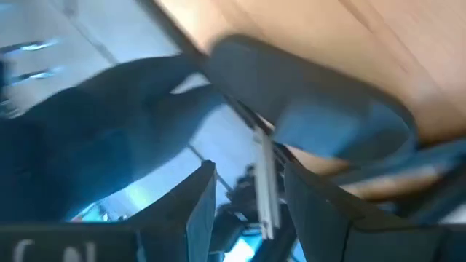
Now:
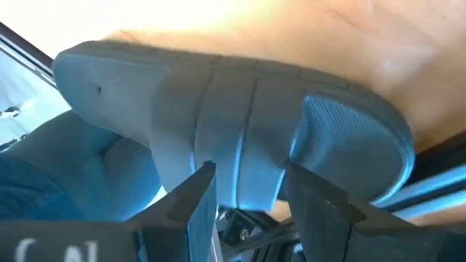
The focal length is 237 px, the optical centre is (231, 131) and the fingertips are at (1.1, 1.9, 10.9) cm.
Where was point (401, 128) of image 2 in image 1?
[413, 128]
